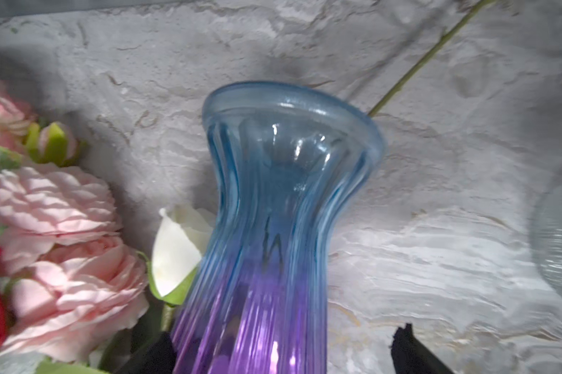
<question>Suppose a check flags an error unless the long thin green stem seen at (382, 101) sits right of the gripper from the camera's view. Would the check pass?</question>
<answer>yes</answer>
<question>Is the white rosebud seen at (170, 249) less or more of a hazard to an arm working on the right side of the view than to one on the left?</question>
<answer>less</answer>
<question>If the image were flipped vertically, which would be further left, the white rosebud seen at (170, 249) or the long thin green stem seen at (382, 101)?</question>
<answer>the white rosebud</answer>
